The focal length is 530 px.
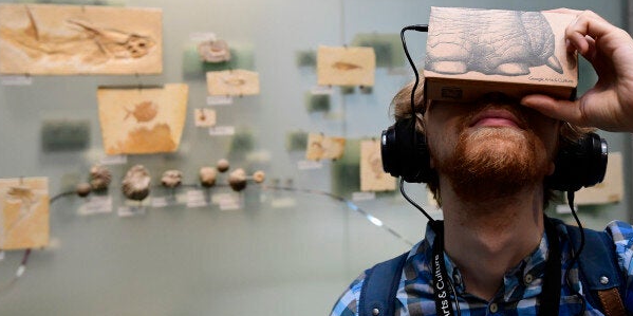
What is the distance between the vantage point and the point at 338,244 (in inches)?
97.5

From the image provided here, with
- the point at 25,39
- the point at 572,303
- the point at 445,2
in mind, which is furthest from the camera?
the point at 445,2

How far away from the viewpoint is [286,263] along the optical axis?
241cm

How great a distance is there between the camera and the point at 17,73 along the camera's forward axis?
2182 millimetres

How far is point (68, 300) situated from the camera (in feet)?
7.25

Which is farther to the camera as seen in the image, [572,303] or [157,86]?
[157,86]

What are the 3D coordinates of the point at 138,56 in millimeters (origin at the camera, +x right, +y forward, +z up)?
(-751, 2254, 429)

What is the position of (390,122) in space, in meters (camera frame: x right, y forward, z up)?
(0.35, 2.54, 0.17)

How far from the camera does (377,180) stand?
2506 millimetres

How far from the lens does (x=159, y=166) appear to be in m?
2.29

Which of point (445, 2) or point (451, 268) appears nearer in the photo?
point (451, 268)

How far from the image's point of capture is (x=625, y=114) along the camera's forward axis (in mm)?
930

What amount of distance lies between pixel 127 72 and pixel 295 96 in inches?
28.7

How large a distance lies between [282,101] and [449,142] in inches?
55.9

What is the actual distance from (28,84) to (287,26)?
1121 mm

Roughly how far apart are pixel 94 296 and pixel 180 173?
0.62 metres

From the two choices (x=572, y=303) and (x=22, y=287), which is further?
(x=22, y=287)

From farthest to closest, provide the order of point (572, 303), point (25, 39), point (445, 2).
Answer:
1. point (445, 2)
2. point (25, 39)
3. point (572, 303)

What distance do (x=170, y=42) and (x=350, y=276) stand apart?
4.35 feet

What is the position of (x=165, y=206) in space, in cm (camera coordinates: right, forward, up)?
(-65, 229, -21)

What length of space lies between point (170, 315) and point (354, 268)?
84 centimetres

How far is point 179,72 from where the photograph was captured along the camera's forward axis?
2322mm

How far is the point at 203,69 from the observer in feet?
7.68
